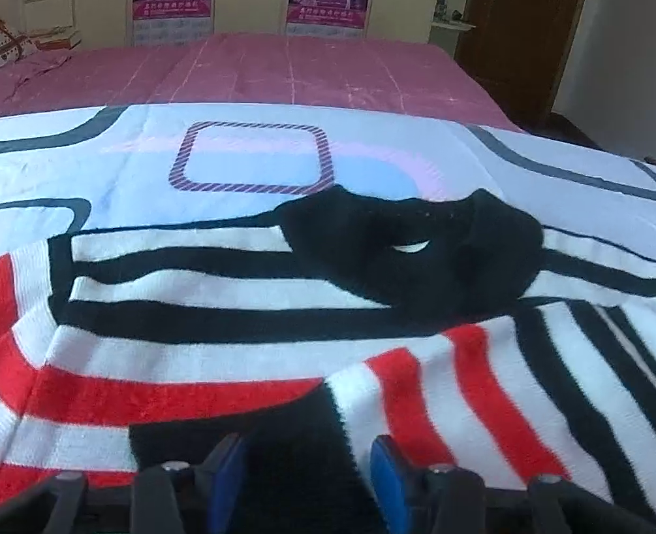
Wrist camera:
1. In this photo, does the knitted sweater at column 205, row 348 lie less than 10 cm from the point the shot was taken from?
no
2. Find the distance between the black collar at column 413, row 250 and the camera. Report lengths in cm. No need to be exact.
24 cm
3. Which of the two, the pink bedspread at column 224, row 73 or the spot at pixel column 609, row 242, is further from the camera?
the pink bedspread at column 224, row 73
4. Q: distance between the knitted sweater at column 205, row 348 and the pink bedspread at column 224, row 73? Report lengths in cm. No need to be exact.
115 cm
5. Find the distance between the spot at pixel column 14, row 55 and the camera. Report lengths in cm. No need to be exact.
133 cm
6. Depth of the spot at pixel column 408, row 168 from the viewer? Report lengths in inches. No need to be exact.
13 in
